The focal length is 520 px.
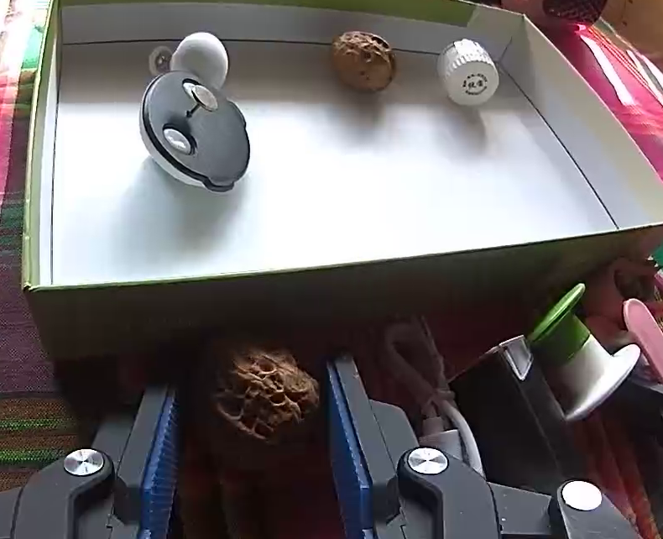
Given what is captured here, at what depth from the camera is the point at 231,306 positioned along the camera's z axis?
0.376 feet

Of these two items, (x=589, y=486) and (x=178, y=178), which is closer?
(x=589, y=486)

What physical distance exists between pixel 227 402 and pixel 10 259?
80 millimetres

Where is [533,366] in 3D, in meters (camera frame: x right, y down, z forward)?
(0.054, 0.026, 0.130)

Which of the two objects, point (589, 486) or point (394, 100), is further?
point (394, 100)

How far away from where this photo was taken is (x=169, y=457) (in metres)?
0.090

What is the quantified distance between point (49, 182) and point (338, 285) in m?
0.092

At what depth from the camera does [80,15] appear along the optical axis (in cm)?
17.4

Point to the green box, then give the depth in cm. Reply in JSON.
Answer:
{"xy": [336, 278], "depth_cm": 11.8}

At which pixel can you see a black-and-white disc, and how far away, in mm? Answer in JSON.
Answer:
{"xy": [192, 130], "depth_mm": 150}

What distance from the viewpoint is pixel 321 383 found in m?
0.116

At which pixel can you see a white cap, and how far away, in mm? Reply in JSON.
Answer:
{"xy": [467, 73], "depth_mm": 220}

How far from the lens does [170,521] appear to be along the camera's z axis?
10.7 centimetres

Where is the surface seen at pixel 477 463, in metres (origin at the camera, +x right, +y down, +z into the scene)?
(0.038, 0.049, 0.120)

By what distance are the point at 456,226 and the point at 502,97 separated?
10.8cm

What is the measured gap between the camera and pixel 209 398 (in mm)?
107

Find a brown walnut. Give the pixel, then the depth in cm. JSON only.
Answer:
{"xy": [260, 400], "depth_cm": 10.5}

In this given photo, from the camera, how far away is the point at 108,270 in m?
0.135

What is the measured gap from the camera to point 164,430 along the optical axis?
0.291 feet

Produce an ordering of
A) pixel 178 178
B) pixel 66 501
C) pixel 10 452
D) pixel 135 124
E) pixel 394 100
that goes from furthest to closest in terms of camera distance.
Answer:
pixel 394 100 > pixel 135 124 > pixel 178 178 > pixel 10 452 > pixel 66 501

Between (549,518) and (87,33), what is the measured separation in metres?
0.223

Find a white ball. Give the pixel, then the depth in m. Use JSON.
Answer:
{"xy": [204, 54], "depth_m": 0.167}
